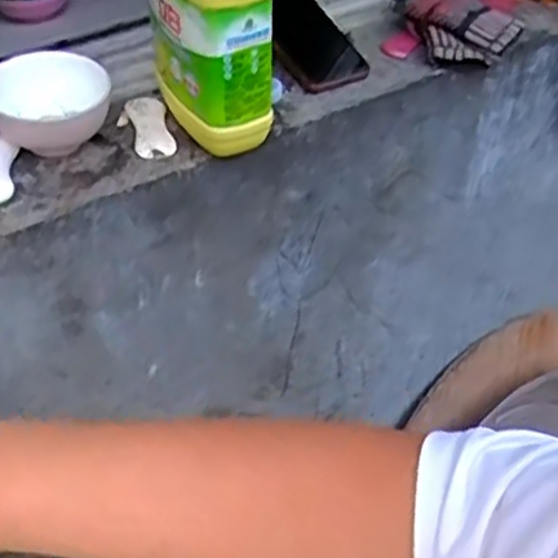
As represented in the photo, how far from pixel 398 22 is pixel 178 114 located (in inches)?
11.48

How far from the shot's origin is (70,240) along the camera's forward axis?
688 mm

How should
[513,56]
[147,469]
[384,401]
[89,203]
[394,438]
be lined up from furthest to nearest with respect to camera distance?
1. [384,401]
2. [513,56]
3. [89,203]
4. [394,438]
5. [147,469]

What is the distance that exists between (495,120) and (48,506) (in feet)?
2.42

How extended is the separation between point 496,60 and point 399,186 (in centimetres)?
16.6

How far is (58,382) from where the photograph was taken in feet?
2.53

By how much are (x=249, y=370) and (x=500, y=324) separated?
449 millimetres

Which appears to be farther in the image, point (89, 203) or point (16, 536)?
point (89, 203)

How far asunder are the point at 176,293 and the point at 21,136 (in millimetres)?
213

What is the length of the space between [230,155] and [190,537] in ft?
1.54

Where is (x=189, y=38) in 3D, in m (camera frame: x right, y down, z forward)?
(-0.074, -0.199, 0.656)

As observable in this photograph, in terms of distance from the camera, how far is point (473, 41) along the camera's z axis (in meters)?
0.84

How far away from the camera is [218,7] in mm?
611

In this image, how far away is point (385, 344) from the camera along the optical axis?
1.08 metres

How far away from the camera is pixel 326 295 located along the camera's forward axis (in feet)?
3.06

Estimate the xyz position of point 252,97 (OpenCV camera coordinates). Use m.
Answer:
(-0.023, -0.155, 0.681)

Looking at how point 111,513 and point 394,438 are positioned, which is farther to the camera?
point 394,438

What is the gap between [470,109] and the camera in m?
0.88

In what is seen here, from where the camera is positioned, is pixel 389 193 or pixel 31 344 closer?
pixel 31 344

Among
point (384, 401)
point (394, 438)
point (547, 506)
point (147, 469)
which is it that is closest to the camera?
point (547, 506)

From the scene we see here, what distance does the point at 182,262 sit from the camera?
2.572 ft

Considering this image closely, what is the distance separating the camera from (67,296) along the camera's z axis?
729 millimetres

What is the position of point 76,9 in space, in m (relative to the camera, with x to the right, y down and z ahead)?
(-0.389, -0.519, 1.523)
